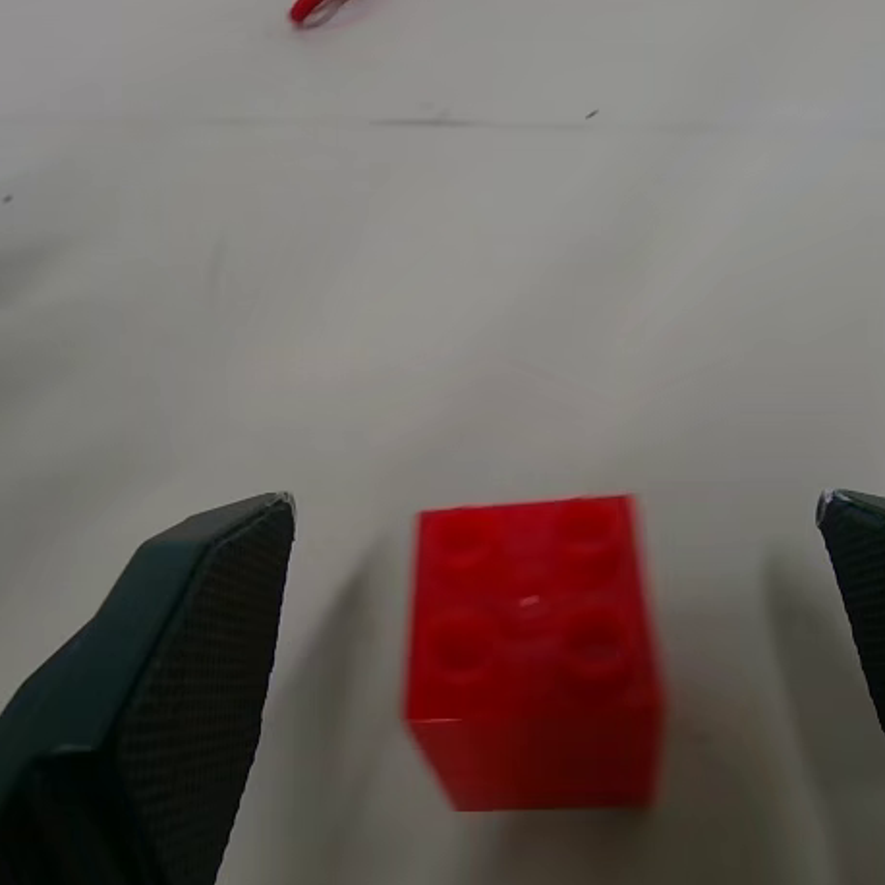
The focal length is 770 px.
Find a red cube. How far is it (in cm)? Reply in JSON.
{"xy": [534, 681], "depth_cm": 8.9}
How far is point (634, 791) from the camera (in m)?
0.10
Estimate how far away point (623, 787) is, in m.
0.10
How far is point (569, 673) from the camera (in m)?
0.09
